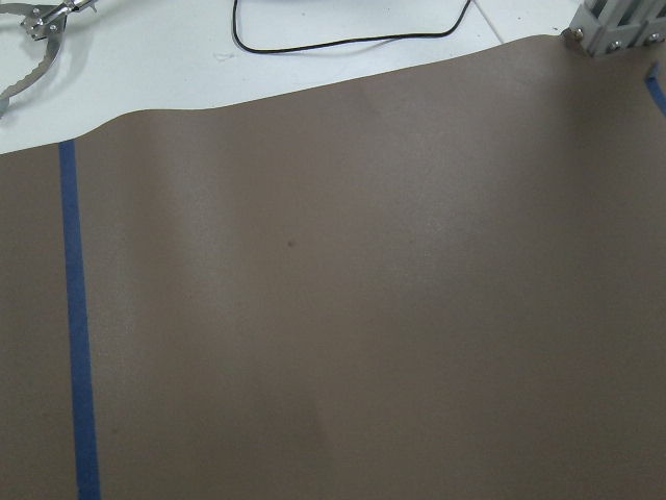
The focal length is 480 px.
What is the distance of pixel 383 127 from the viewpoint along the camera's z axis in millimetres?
325

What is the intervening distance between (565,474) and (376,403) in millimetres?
94

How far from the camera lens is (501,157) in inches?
12.40

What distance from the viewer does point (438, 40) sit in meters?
0.526

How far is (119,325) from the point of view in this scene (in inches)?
10.22

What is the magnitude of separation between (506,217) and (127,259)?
0.738 feet

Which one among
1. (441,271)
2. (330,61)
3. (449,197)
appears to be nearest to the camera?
(441,271)

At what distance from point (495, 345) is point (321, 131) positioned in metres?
0.174

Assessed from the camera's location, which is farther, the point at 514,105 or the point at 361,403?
the point at 514,105

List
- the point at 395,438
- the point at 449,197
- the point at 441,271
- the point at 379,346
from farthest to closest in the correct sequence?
the point at 449,197 → the point at 441,271 → the point at 379,346 → the point at 395,438

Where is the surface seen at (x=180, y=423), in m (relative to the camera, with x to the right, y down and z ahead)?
(-0.075, 0.083, 0.237)

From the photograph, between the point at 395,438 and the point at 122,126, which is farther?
the point at 122,126

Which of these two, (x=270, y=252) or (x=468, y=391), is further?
(x=270, y=252)

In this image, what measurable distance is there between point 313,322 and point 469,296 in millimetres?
88

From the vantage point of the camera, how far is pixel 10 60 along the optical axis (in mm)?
494

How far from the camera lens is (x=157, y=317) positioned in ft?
0.859

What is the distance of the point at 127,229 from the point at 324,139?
0.444 feet

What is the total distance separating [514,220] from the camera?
0.293 meters

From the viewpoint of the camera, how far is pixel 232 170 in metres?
0.308

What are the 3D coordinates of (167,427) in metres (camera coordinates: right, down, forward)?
(-0.081, 0.085, 0.236)

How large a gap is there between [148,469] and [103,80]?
15.93 inches

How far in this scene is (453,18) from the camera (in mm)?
542

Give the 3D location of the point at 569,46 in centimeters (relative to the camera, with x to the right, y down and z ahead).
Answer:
(17.5, -15.3, 35.9)
